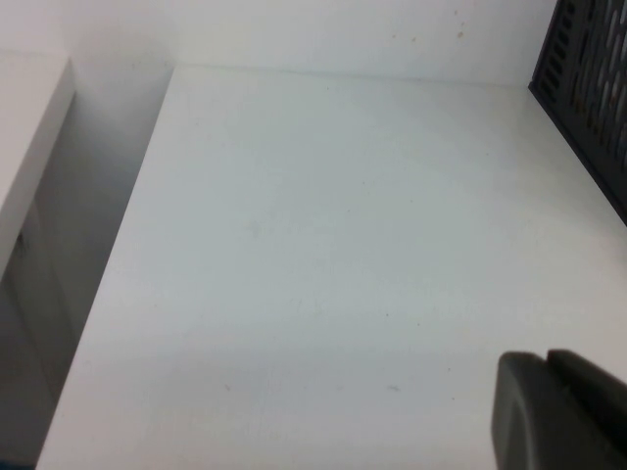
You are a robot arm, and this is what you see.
Along the camera's viewing axis, the bare white table at (324, 244) is 37cm out.
Along the camera's viewing axis, the spot at (283, 255) is 36cm out.
Along the camera's viewing axis, the spot at (258, 181) is 42cm out.
Along the camera's viewing axis, the spot at (427, 393) is 29cm out.
